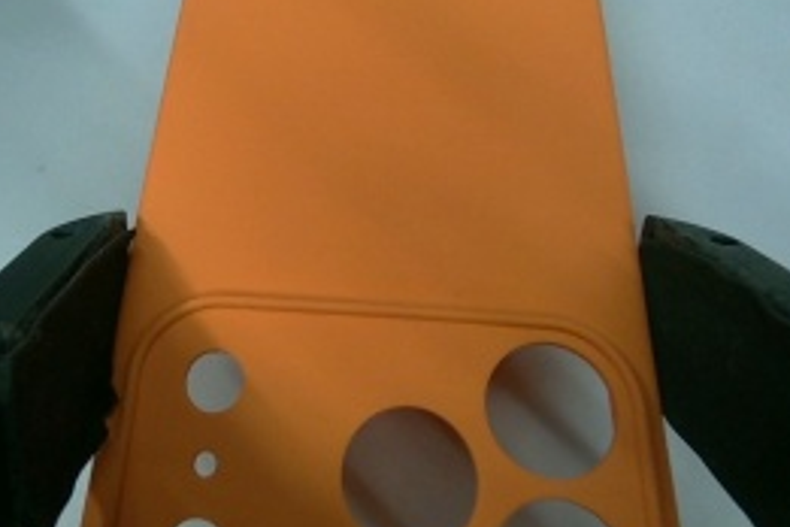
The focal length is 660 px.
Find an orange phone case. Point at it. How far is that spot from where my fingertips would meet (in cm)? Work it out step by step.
Where the fingertips would meet: at (367, 238), depth ≈ 11.2 cm
Orange phone case: at (382, 246), depth ≈ 8.2 cm
Forward = object depth - fingertip depth = 8.2 - 11.2 = -3.0 cm
Right of the fingertips ≈ 0.0 cm
Down from the fingertips ≈ -0.1 cm
Distance = sqrt(forward^2 + right^2 + down^2) = sqrt((-3.0)^2 + 0.0^2 + (-0.1)^2) = 3.0 cm
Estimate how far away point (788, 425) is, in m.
0.062
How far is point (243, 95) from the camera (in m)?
0.093
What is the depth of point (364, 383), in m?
0.075
